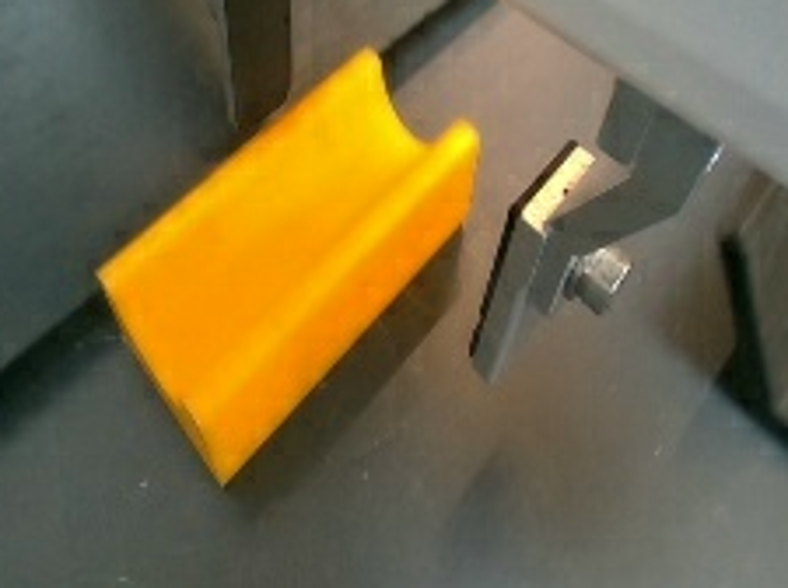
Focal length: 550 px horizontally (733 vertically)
Question: Let me know the depth of the yellow-orange block.
Answer: about 15.0 centimetres

Question: How long is the yellow-orange block, as best you can tell?
Answer: about 9.7 centimetres

